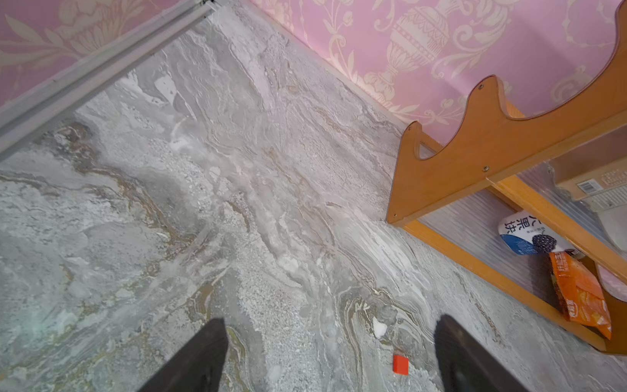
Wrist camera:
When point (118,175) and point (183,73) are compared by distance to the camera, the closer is point (118,175).
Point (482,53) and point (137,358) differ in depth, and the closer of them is point (137,358).
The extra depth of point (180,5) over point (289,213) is 100 millimeters.
